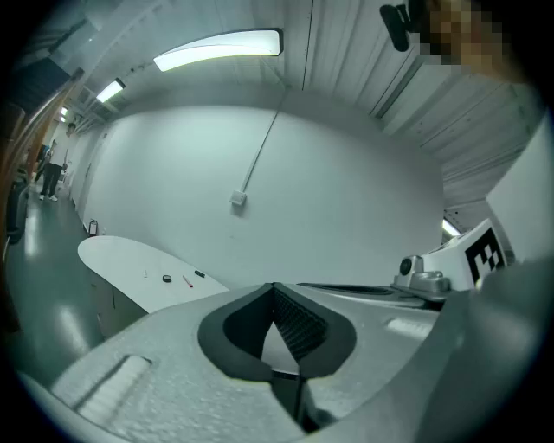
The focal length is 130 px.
the point at <273, 129> observed depth ... 93.8 centimeters
the point at <196, 298> observed depth ... 55.3 centimeters
the point at <316, 247> observed depth ... 82.9 centimeters
the point at <231, 129> observed depth ... 95.8 centimeters
